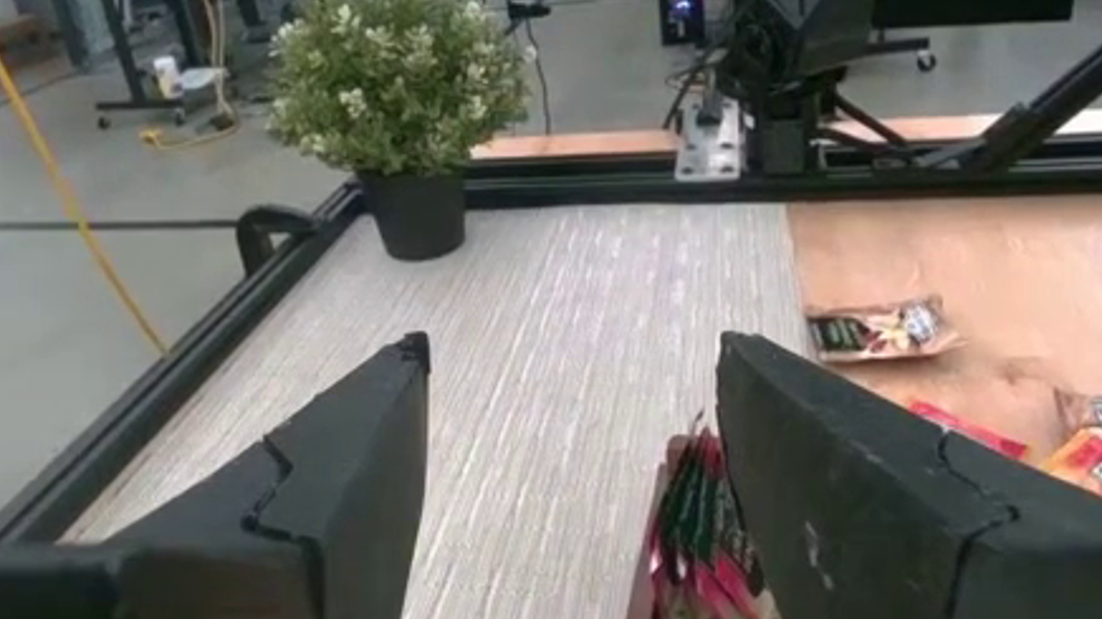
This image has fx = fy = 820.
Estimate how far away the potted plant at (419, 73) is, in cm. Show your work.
Actual size ≈ 14.5 cm
Edges: (335, 165), (479, 9)
Size in pixels = sqrt((479 - 335)^2 + (165 - 9)^2) = 212 px
Distance = focal length * actual size / size in pixels = 820 * 14.5 / 212 = 56.1 cm
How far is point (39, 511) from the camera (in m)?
0.41
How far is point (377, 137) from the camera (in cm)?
54.0
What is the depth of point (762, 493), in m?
0.09
